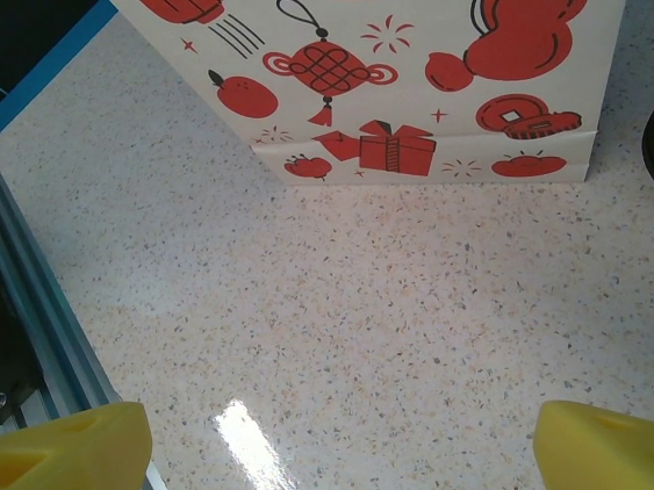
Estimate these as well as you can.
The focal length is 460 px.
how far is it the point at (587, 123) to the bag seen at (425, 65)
~0.087 m
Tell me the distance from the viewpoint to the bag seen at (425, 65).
~0.206 m
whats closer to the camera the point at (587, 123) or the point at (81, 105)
the point at (587, 123)
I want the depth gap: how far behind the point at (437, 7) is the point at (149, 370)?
~0.168 m
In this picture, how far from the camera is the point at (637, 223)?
~0.257 m
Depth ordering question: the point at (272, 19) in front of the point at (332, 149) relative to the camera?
yes
